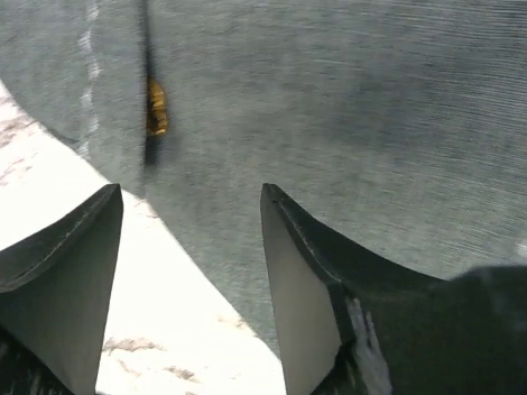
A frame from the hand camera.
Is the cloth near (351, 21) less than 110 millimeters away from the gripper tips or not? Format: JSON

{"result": true}

